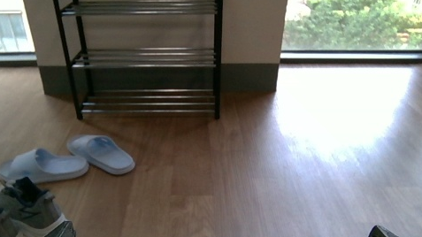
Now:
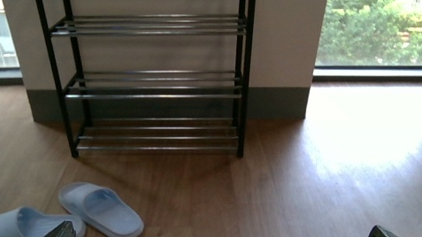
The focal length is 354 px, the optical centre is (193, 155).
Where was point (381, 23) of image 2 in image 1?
[379, 22]
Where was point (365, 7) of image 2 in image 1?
[365, 8]
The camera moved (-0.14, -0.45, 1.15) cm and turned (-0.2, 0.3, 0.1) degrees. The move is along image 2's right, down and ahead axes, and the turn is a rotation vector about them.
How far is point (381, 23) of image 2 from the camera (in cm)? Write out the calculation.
In image 1: (379, 22)
Lens distortion: small
With the camera's turn undone = (379, 22) rotated by (0.2, -0.3, -0.1) degrees = (377, 21)
Shift in x = 377 − 381 = -4 px, too small to triangulate
Depth by eye ≈ 144.4 cm
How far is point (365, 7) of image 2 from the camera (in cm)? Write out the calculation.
In image 1: (365, 8)
Lens distortion: small
With the camera's turn undone = (365, 8) rotated by (0.2, -0.3, -0.1) degrees = (363, 7)
Shift in x = 363 − 365 = -2 px, too small to triangulate
Depth by eye ≈ 142.1 cm
